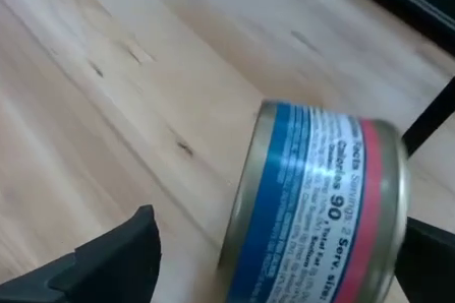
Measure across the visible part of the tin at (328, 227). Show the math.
Physical size ≈ 4.4 cm
Edge pixels: (234, 202), (399, 246)
Apparent size = √((399 - 234)² + (246 - 202)²) = 171 px
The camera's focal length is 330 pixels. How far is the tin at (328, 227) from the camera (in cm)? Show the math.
Distance from the camera = focal length · physical size / apparent size = 330 · 4.4 / 171 = 8.5 cm
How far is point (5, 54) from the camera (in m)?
0.193
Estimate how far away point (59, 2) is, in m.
0.232
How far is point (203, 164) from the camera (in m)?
0.183
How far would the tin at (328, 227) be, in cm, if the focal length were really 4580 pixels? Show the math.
Distance from the camera = focal length · physical size / apparent size = 4580 · 4.4 / 171 = 117.8 cm
